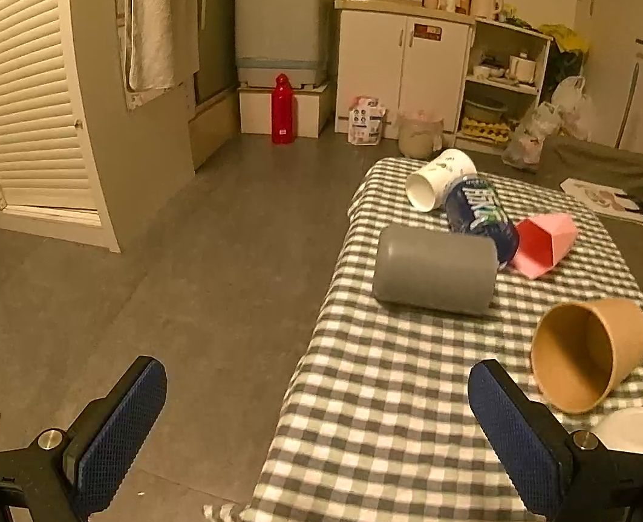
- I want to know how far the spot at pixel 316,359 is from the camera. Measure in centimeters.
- Approx. 28.4 centimeters
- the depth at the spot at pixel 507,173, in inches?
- Approx. 71.0 inches
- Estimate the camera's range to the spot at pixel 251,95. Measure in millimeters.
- Approx. 1922 millimeters
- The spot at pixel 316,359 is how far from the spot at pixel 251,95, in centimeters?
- Approx. 196.1 centimeters
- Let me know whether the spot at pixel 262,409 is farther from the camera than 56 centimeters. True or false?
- True
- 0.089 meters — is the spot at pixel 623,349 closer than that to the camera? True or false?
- False
